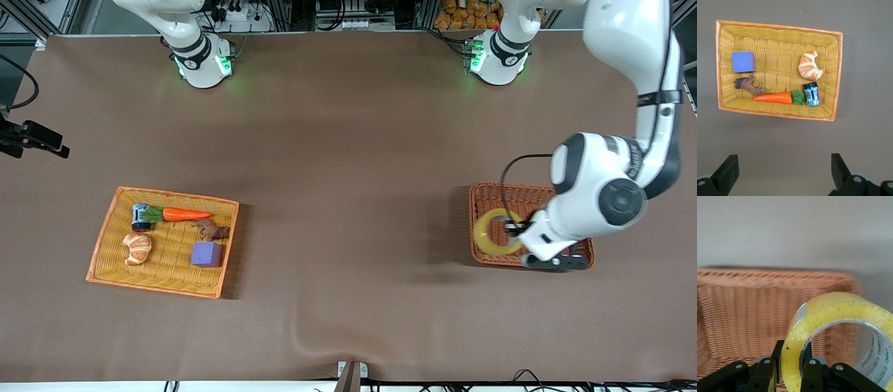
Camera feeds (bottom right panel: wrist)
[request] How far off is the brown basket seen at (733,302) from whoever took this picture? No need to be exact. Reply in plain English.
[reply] The brown basket seen at (733,302) lies at roughly 13 in from the camera.
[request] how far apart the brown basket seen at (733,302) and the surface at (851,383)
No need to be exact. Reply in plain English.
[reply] The brown basket seen at (733,302) and the surface at (851,383) sit about 12 in from each other.
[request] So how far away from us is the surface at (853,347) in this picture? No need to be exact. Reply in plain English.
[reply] The surface at (853,347) has a depth from the camera of 11 in.
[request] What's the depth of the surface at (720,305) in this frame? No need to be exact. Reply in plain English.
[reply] The distance between the lens and the surface at (720,305) is 13 in.
